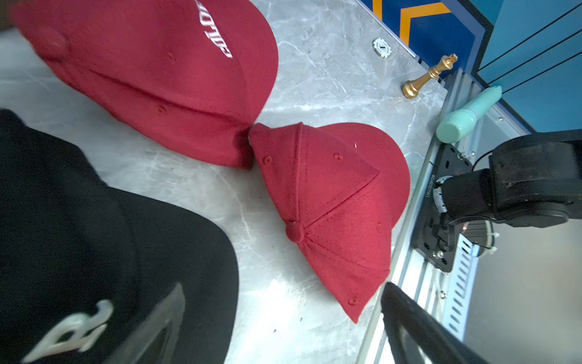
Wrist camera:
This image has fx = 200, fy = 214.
Using the usual image convention with the origin at the top-left corner, which has a smaller row index: the white chip at pixel (381, 47) or the black cap at pixel (110, 252)?
=> the white chip
Splitting the picture with one vertical line so the black cap at pixel (110, 252) and the teal handle land on different sides, which side gets the black cap at pixel (110, 252): left or right?
=> left
Is the list [the white chip at pixel (381, 47), the black cap at pixel (110, 252)] already sorted by image x from smallest to largest, with x growing rightward?
=> no
A list sorted from nearest to farthest from the camera puts the black cap at pixel (110, 252) before the white chip at pixel (381, 47). Is that order wrong or correct?
=> correct
Suppose a laser rangefinder on the camera measures both. Which reflection returns sooner, the teal handle or the black cap at pixel (110, 252)?
=> the black cap
